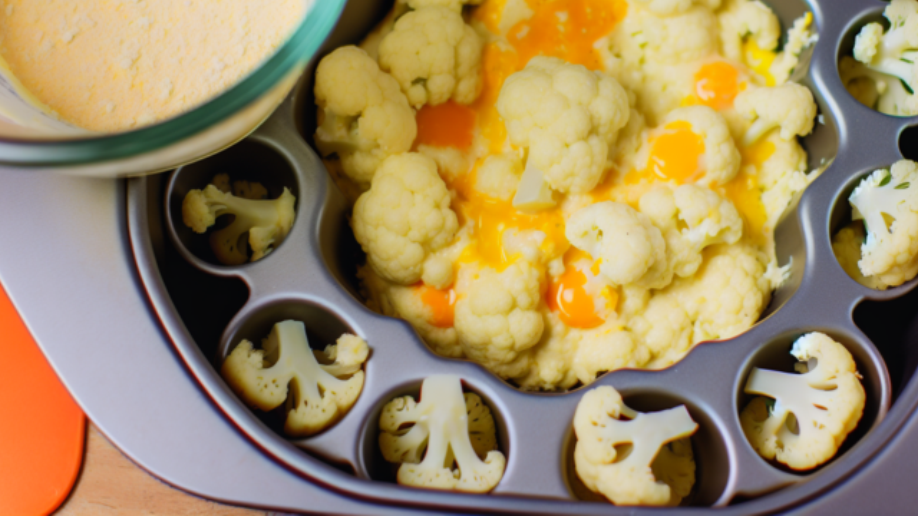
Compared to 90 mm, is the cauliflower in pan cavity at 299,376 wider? no
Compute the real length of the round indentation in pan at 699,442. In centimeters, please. 5.3 cm
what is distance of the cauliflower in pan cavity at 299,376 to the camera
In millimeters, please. 308 mm
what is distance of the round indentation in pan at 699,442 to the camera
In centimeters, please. 31.8 cm
